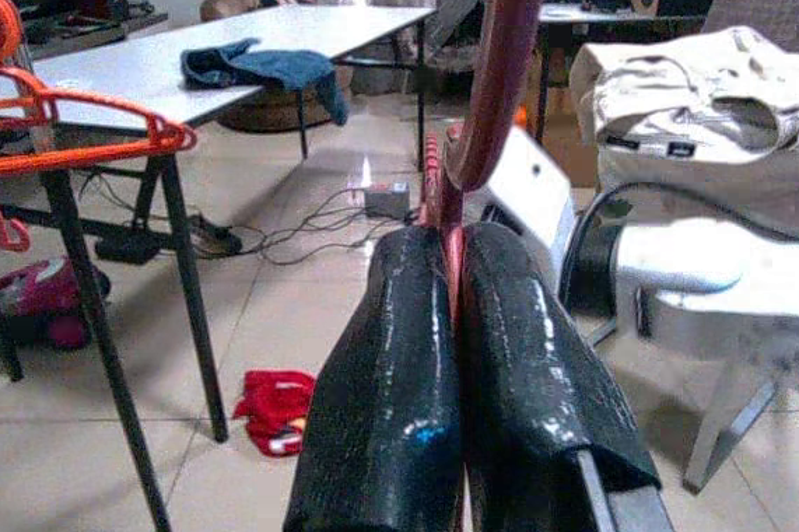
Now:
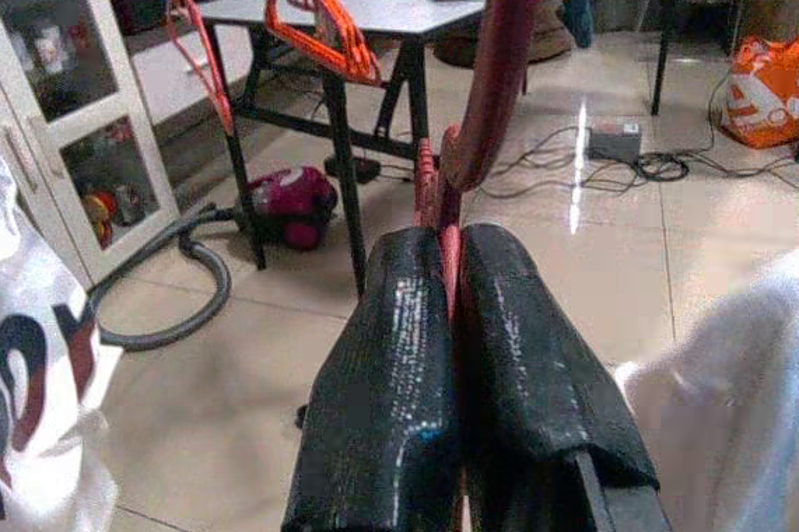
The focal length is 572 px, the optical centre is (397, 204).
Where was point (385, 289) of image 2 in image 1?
on the gripper
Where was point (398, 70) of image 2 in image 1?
[151, 161]
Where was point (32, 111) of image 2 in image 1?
out of view
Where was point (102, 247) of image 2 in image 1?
out of view
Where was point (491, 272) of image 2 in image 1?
on the gripper
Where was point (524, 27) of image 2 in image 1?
on the gripper
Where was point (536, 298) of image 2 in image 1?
on the gripper
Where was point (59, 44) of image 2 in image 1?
out of view
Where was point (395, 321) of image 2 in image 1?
on the gripper
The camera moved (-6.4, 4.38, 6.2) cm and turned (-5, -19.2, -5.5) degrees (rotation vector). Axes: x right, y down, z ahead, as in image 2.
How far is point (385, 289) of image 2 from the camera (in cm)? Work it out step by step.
Match in image 1: it moves with the camera, so can't triangulate
Depth ≈ 7.4 cm
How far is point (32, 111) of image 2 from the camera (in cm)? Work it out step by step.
Match in image 1: out of view, so can't triangulate
Depth ≈ 117.3 cm
